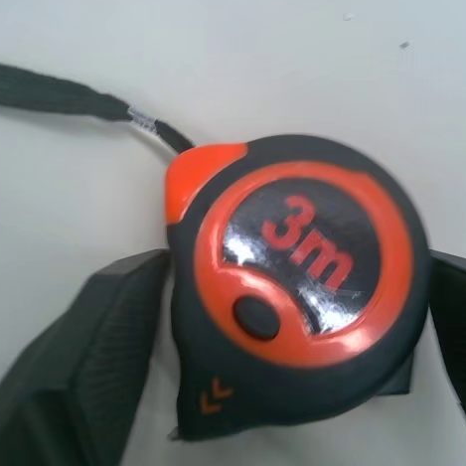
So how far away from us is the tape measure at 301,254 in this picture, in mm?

83

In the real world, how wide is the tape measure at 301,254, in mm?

56

